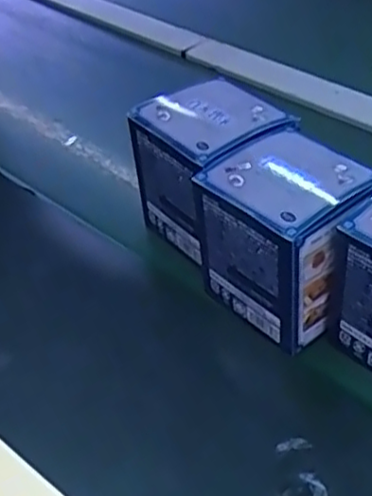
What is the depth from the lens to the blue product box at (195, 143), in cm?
45.2
